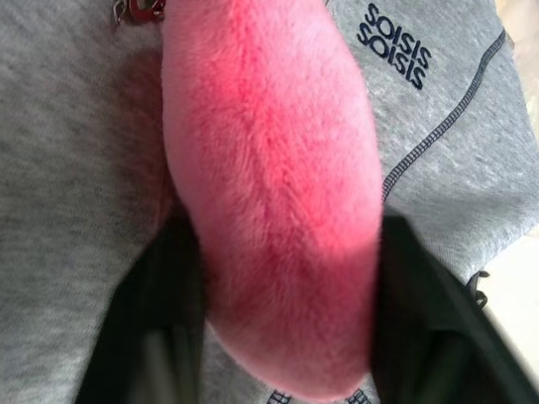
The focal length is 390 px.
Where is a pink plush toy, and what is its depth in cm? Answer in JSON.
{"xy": [271, 139], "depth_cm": 6.7}
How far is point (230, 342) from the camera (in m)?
0.076
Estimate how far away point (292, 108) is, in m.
0.069
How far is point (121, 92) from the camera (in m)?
0.104
